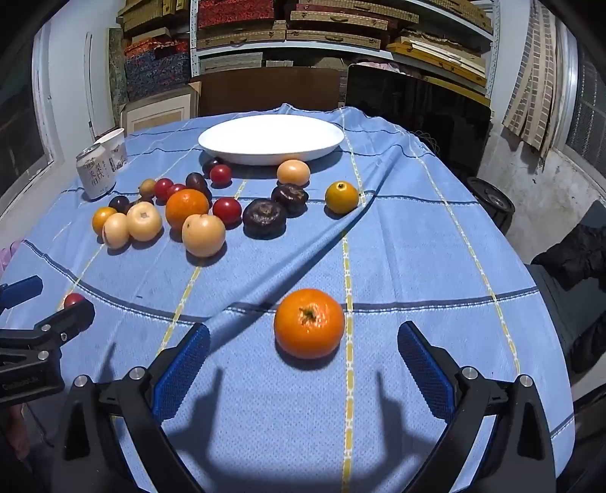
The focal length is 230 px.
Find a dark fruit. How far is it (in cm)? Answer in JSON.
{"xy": [264, 218], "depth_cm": 21.7}
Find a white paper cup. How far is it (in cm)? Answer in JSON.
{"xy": [118, 156], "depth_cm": 32.2}
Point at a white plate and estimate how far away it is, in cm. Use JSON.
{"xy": [260, 139], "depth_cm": 40.7}
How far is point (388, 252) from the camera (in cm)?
22.0
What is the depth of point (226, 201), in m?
0.22
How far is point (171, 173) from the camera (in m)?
0.32
